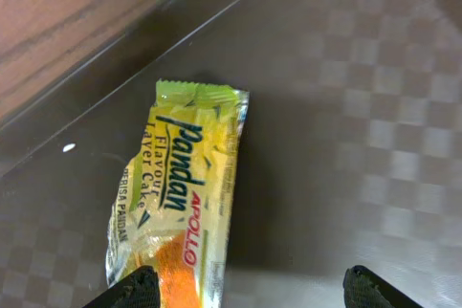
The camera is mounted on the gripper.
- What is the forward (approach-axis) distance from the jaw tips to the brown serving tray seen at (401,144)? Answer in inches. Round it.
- roughly 2 inches
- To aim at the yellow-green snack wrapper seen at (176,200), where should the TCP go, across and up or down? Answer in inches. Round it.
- left by 1 inch, up by 0 inches
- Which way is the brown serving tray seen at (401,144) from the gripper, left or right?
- right
